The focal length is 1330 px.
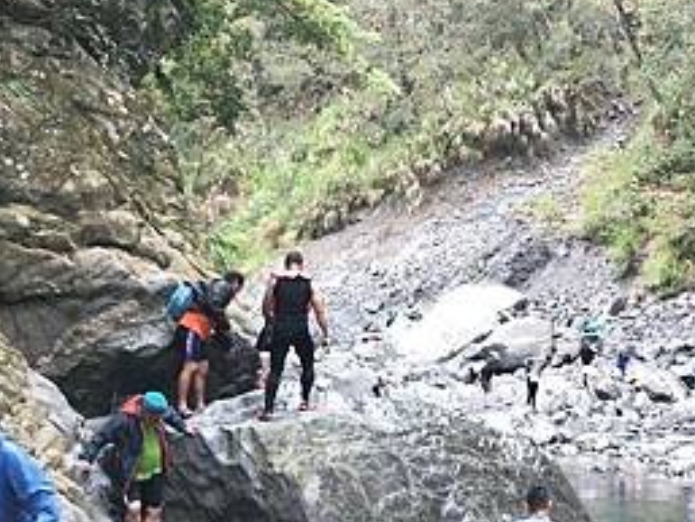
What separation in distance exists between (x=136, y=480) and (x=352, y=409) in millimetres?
2833

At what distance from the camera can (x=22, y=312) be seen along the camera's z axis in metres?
14.8

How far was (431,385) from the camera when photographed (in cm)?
3465

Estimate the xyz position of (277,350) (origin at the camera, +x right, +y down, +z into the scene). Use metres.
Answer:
(-0.71, 0.90, 13.41)

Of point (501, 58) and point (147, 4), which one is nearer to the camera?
point (147, 4)

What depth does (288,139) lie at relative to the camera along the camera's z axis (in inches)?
2528

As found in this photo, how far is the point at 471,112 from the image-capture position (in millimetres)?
52444

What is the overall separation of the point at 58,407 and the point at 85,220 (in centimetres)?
308

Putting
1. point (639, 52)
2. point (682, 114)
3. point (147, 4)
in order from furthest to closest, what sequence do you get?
point (639, 52), point (682, 114), point (147, 4)

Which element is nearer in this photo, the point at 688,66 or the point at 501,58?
the point at 688,66

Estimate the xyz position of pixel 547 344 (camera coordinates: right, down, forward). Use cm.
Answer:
(553, 231, 3645)

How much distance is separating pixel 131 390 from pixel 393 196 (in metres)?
38.7

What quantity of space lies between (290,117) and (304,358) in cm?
5433

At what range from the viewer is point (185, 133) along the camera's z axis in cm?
3058

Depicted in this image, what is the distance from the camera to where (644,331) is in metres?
35.5

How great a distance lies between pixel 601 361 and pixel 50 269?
21.4 m

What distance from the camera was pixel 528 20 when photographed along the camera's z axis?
5268 centimetres

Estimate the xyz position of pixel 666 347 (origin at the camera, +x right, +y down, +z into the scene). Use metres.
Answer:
(8.13, 2.20, 33.47)

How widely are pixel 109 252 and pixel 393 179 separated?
127 feet

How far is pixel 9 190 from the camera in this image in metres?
14.8

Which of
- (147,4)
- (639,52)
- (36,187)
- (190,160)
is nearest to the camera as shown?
(36,187)

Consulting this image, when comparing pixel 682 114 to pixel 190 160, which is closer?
pixel 190 160

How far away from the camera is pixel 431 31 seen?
54202 mm
